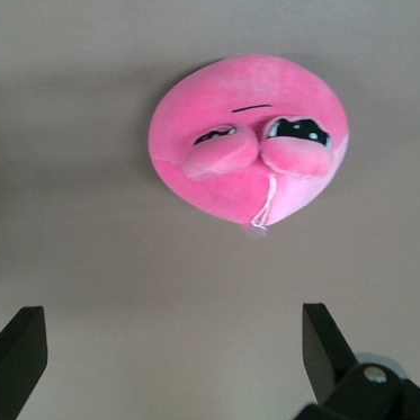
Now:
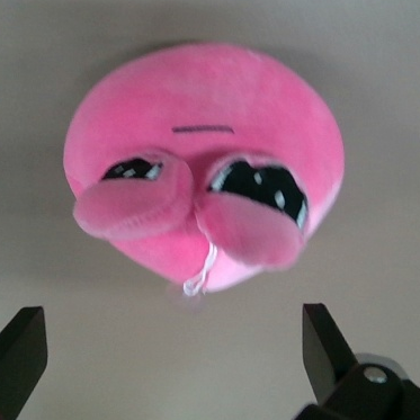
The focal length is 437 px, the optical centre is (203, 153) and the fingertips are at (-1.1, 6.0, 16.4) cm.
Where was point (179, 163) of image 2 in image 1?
[245, 126]
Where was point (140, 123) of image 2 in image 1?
[208, 111]
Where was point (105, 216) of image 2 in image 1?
[211, 157]
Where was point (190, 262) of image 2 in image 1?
[257, 198]
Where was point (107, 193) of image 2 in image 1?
[206, 148]
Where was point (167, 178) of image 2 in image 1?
[242, 131]
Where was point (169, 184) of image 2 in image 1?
[245, 134]
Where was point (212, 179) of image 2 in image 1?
[268, 131]
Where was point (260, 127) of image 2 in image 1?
[289, 102]
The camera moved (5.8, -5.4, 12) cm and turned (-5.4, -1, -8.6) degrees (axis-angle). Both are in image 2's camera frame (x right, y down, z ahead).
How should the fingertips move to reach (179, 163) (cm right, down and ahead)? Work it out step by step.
In image 1: (245, 126)
Lens distortion: small
With the camera's turn undone = (245, 126) rotated by (5.4, 1, 8.6) degrees = (260, 92)
Parallax in x = 260 − 179 = 81 px
Pixels from centre = 260 − 203 = 57 px
Depth = (focal length × move right − pixels from centre × move ahead) ÷ parallax = (437 × 5.8 − 57 × 12) ÷ 81 = (2534.6 − 684) ÷ 81 = 1850.6 ÷ 81 = 22.8 cm
Right of the camera = (x − centre x) × depth ÷ focal length = (179 − 203) × 22.8 ÷ 437 = -1.3 cm
Down from the camera = (y − centre y) × depth ÷ focal length = (163 − 153) × 22.8 ÷ 437 = 0.5 cm
Offset = (right, down, depth) − fingertips = (-1.3, 0.5, 22.8) − (-1.1, 6.0, 16.4) = (-0.2, -5.5, 6.4) cm
Would the fingertips close on that exact spot? no
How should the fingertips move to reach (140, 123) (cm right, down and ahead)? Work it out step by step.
In image 1: (208, 111)
Lens distortion: small
With the camera's turn undone = (208, 111) rotated by (5.4, 1, 8.6) degrees = (225, 71)
Parallax in x = 225 − 140 = 85 px
Pixels from centre = 225 − 203 = 22 px
Depth = (focal length × move right − pixels from centre × move ahead) ÷ parallax = (437 × 5.8 − 22 × 12) ÷ 85 = (2534.6 − 264) ÷ 85 = 2270.6 ÷ 85 = 26.7 cm
Right of the camera = (x − centre x) × depth ÷ focal length = (140 − 203) × 26.7 ÷ 437 = -3.8 cm
Down from the camera = (y − centre y) × depth ÷ focal length = (123 − 153) × 26.7 ÷ 437 = -1.8 cm
Offset = (right, down, depth) − fingertips = (-3.8, -1.8, 26.7) − (-1.1, 6.0, 16.4) = (-2.7, -7.8, 10.3) cm
Would the fingertips close on that exact spot? no
